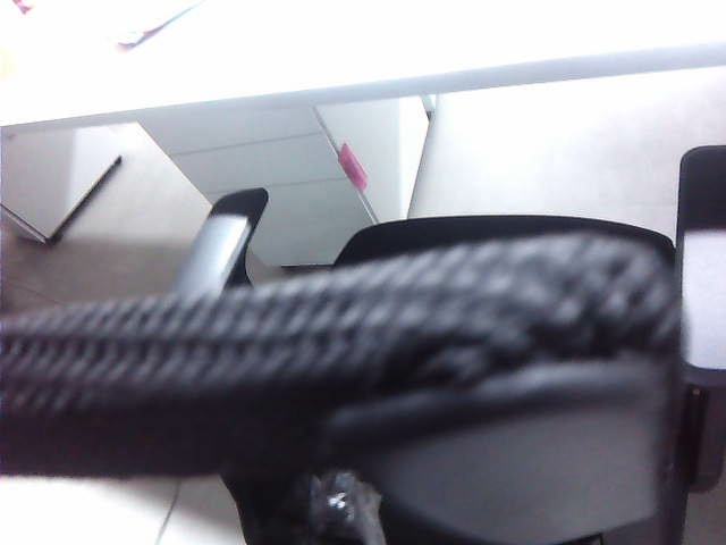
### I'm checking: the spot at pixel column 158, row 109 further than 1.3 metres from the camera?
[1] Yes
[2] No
[2]

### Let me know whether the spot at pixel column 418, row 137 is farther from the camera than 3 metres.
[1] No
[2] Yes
[1]

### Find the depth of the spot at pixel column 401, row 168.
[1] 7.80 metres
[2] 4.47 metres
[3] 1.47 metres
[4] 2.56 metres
[3]

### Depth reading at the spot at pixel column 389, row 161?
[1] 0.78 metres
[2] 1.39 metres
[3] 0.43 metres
[2]

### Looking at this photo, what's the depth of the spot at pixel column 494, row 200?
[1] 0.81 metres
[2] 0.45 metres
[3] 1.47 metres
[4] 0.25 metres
[3]

